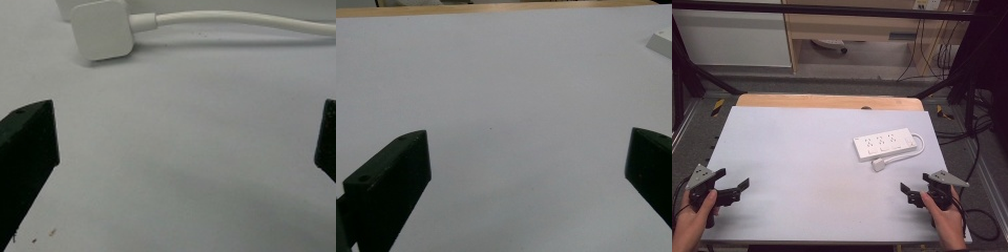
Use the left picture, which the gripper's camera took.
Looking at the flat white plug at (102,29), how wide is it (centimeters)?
3.6 cm
